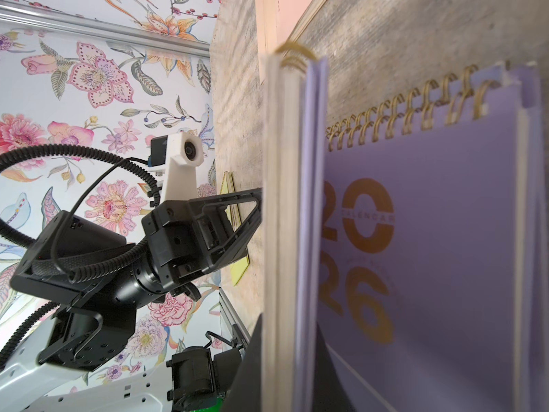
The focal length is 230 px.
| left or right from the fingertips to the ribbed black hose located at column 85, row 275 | Left. |
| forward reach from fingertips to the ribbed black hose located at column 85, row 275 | 0.077 m. |
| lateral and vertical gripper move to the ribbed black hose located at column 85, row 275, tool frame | Left: 0.158 m, down: 0.049 m. |
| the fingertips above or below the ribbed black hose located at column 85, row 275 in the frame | Below. |
